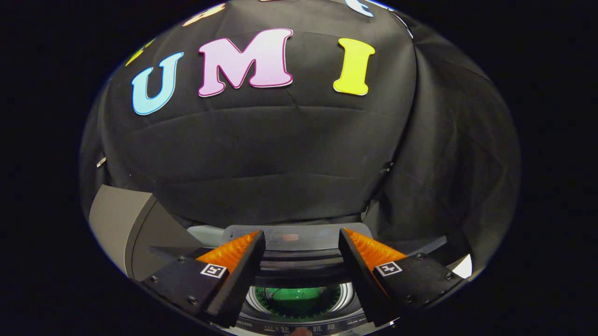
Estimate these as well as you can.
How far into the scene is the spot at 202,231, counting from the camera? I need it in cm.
Close to 107.8 cm.

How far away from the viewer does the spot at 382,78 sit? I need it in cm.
Looks like 43.7 cm.

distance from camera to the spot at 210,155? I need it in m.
Its depth is about 0.566 m.

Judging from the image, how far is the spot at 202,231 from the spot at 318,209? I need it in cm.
Just about 107.1 cm.

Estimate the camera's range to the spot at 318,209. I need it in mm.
Roughly 925 mm.

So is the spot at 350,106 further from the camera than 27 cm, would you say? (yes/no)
Yes.

